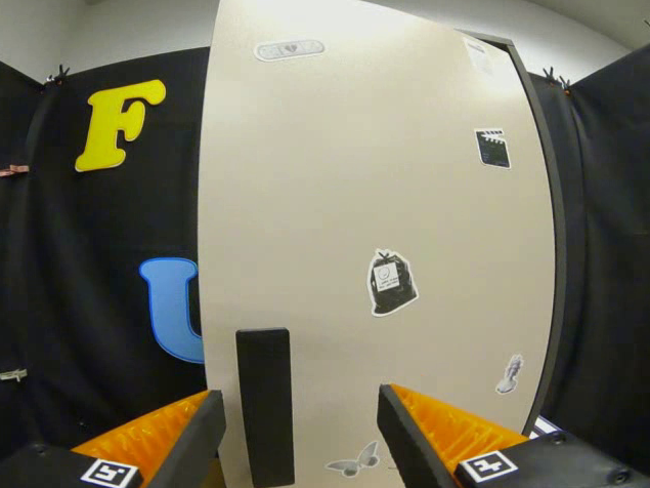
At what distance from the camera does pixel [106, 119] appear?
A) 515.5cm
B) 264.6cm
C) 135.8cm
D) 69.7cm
D) 69.7cm

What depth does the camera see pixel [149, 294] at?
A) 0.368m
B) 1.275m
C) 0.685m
C) 0.685m

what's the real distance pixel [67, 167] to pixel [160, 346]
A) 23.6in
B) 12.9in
A) 23.6in

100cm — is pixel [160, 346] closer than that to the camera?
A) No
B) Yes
B) Yes

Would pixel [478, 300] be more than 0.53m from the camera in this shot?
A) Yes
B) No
B) No

